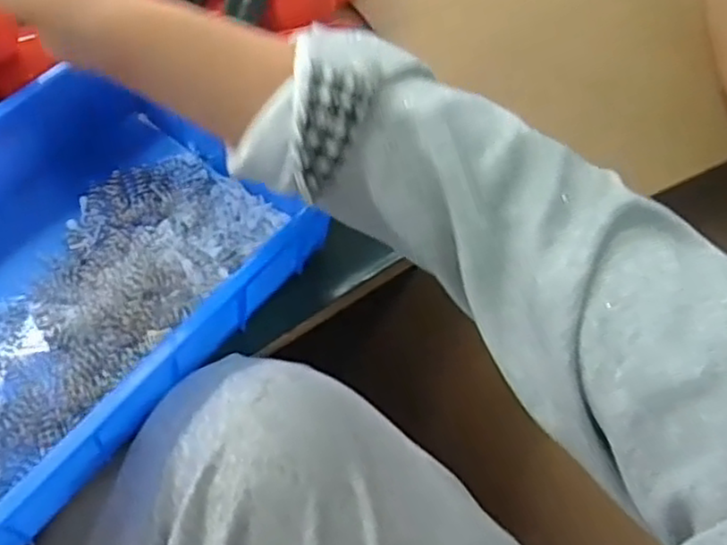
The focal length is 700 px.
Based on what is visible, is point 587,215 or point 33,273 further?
point 33,273

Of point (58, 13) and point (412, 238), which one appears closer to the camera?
point (58, 13)

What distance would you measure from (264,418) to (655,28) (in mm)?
521

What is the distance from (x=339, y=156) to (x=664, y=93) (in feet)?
1.48

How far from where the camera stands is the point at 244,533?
0.35m

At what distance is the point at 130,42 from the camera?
302mm

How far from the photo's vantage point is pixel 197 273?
1.469 feet

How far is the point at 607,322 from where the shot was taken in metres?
0.29

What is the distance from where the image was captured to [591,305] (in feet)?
0.96

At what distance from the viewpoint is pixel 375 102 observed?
0.31m

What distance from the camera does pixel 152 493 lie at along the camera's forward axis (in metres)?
0.37

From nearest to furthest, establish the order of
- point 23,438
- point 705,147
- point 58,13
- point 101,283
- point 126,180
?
point 58,13 → point 23,438 → point 101,283 → point 126,180 → point 705,147

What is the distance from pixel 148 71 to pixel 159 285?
0.532ft

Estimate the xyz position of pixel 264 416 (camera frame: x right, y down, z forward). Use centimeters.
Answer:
(-5.1, 7.1, 35.5)

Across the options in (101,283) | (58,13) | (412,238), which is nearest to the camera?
(58,13)

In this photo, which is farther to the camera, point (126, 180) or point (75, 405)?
point (126, 180)

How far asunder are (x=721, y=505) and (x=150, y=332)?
286 mm

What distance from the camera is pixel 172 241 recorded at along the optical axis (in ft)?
1.50

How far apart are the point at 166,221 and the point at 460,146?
23.0cm

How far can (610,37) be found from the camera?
691mm

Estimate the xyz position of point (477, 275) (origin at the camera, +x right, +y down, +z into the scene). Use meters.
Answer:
(0.047, 0.000, 0.320)

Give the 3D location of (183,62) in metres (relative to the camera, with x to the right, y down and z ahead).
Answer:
(-0.085, -0.100, 0.315)

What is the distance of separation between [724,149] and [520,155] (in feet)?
1.28
